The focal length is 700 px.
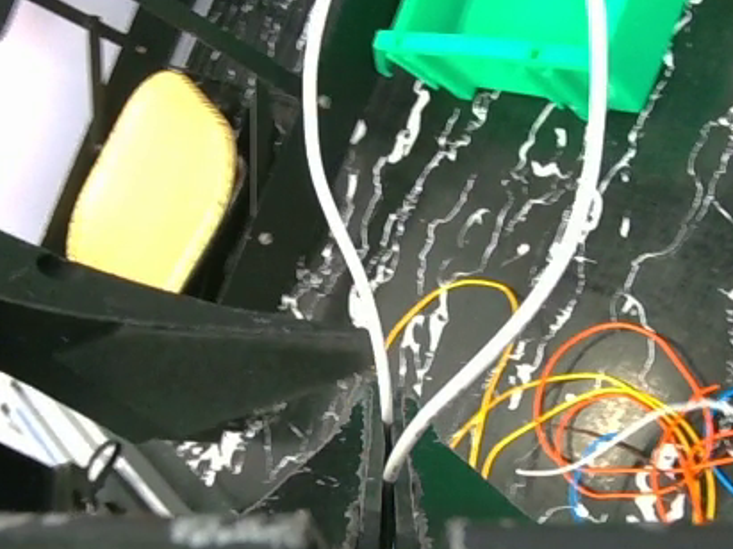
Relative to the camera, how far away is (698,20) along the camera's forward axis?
36.5 centimetres

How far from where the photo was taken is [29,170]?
655 millimetres

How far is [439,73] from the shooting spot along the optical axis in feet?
1.328

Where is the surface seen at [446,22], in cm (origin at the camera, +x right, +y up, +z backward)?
(5.2, 16.2, -45.6)

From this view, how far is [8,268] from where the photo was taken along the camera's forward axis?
14.7 centimetres

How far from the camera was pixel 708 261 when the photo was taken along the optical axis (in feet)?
1.103

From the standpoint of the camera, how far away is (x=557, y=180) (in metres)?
0.397

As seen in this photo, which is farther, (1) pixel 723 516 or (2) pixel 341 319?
(2) pixel 341 319

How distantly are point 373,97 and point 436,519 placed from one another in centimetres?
45.1

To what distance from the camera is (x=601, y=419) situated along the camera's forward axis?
352 mm

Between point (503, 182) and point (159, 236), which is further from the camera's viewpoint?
point (159, 236)

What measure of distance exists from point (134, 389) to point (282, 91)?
12.20 inches

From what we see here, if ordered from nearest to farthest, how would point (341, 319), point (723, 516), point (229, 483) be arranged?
1. point (723, 516)
2. point (341, 319)
3. point (229, 483)

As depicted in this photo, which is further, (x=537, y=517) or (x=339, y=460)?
(x=339, y=460)

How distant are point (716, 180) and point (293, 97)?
0.249 m

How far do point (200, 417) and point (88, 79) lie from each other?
547 millimetres

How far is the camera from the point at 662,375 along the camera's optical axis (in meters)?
0.338

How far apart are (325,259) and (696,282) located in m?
0.250

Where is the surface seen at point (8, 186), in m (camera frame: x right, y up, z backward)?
(-0.326, 0.080, -0.651)

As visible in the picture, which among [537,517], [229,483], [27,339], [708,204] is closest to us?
[537,517]

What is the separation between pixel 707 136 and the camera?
1.147 ft

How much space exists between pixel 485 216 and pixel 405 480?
34.3 centimetres

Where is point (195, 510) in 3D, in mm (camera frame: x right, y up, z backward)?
(-131, -181, -531)
